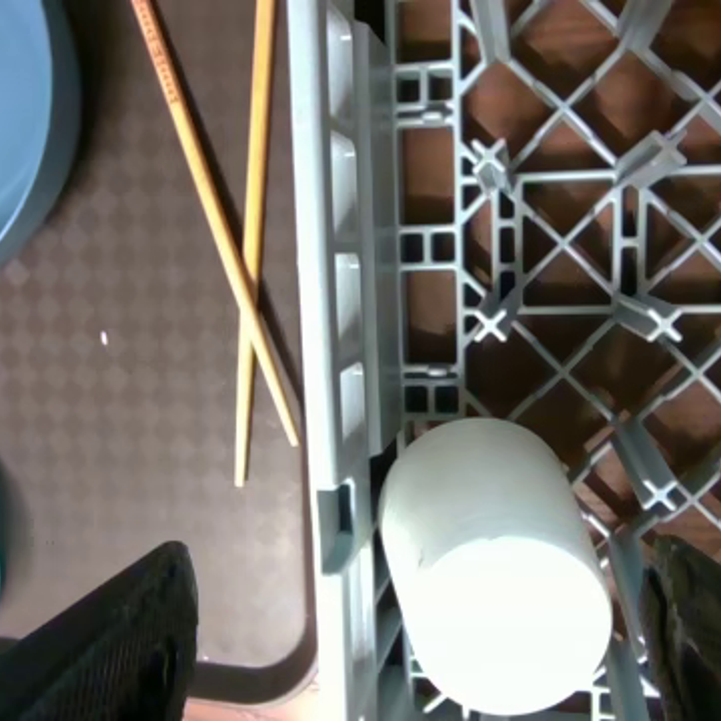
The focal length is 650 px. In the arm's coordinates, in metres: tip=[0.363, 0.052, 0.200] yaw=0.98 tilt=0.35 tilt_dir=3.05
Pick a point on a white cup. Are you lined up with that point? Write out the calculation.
White cup: at (487, 547)
Where the gripper would land: (487, 383)
Error right in the picture ≈ 0.008 m
Error up in the picture ≈ -0.027 m
Picture right, in the arm's axes = (cos(yaw), sin(yaw)) = (cos(0.98), sin(0.98)) = (0.557, 0.830)
Picture up, in the arm's axes = (-sin(yaw), cos(yaw)) = (-0.830, 0.557)
Move = error right × picture right + error up × picture up = 0.008 × (0.557, 0.830) + (-0.027) × (-0.830, 0.557) = (0.027, -0.008) m
New position = tip + move = (0.363, 0.052) + (0.027, -0.008) = (0.390, 0.044) m
Distance to move = √(0.027² + (-0.008)²) = 0.028 m
Lined up (within 0.02 m)? 0.028 ≥ 0.02, so no
